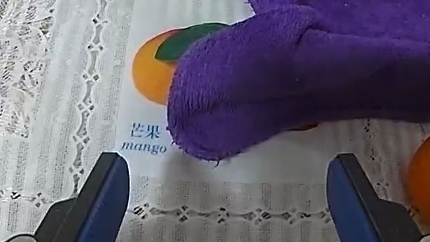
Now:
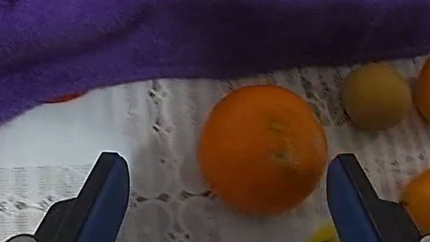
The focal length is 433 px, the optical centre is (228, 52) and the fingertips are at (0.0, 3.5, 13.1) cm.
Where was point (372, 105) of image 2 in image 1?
out of view
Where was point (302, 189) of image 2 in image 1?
out of view
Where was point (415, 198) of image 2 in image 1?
out of view
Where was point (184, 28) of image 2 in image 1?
[404, 79]
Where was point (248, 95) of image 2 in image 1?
out of view
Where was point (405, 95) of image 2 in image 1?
out of view
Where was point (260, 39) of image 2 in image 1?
out of view
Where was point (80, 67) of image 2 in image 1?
[324, 103]
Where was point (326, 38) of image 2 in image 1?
out of view
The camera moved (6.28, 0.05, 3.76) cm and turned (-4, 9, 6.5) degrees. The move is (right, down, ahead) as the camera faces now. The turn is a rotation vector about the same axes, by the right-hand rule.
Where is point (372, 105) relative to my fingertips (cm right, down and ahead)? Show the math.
Same point in image 1: out of view, so can't triangulate
Depth by eye ≈ 15.5 cm
Right of the camera ≈ 5.4 cm
Down from the camera ≈ 2.0 cm
Offset = (right, down, depth) − fingertips = (5.4, 2.0, 15.5) − (0.0, 3.5, 13.1) = (5.4, -1.5, 2.4) cm
Would closing now pinch that exact spot? no
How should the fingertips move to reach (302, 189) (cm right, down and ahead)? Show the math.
Same point in image 1: out of view, so can't triangulate
Depth by eye ≈ 12.6 cm
Right of the camera ≈ 2.3 cm
Down from the camera ≈ 4.2 cm
Offset = (right, down, depth) − fingertips = (2.3, 4.2, 12.6) − (0.0, 3.5, 13.1) = (2.3, 0.7, -0.5) cm
Would closing now pinch that exact spot? maybe
